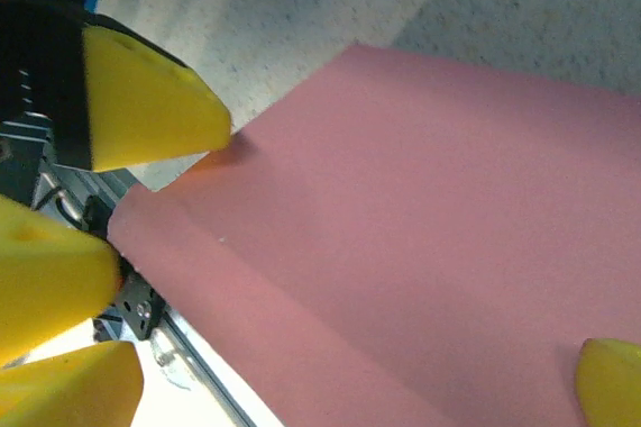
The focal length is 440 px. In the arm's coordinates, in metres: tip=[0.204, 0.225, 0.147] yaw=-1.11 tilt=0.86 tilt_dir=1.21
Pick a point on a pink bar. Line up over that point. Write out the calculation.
Pink bar: pixel (405, 250)
Going straight down, the gripper lands at: (422, 342)
Gap right in the picture ≈ -0.015 m
Gap up in the picture ≈ 0.024 m
Picture right, in the arm's axes = (cos(yaw), sin(yaw)) = (cos(-1.11), sin(-1.11)) = (0.445, -0.896)
Picture up, in the arm's axes = (-sin(yaw), cos(yaw)) = (0.896, 0.445)
Move = gap right · picture right + gap up · picture up = -0.015 · (0.445, -0.896) + 0.024 · (0.896, 0.445) = (0.015, 0.024) m
Goal = tip + move = (0.204, 0.225) + (0.015, 0.024) = (0.219, 0.249) m
Distance to move = √(0.015² + 0.024²) = 0.028 m
Lined up to begin with (within 0.02 m)? 0.028 ≥ 0.02, so no
